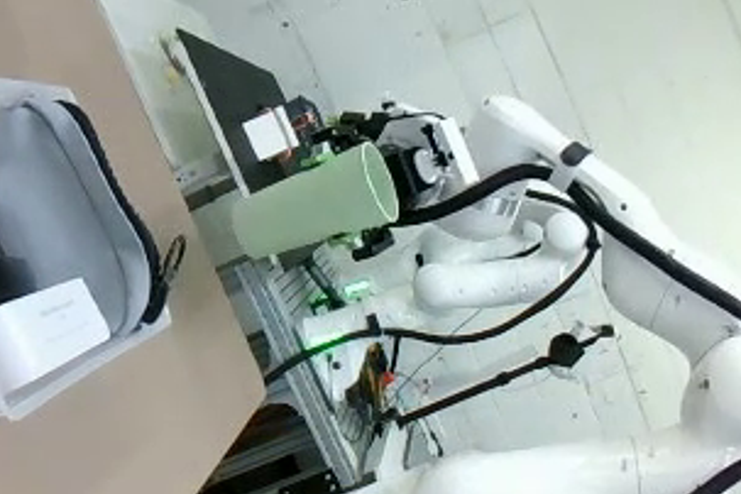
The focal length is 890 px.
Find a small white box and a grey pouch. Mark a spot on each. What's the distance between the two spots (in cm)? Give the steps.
Small white box: at (33, 333), depth ≈ 51.0 cm
Grey pouch: at (59, 216), depth ≈ 64.1 cm
Gap across the image ≈ 8.5 cm
Depth gap = 64.1 − 51.0 = 13.1 cm
Straight-line distance = √(gap across the image² + depth gap²) = √(8.5² + 13.1²) = 15.6 cm
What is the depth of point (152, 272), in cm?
65.3
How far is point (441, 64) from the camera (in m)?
3.278
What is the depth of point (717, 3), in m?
2.978
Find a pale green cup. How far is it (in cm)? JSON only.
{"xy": [348, 194], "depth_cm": 88.6}
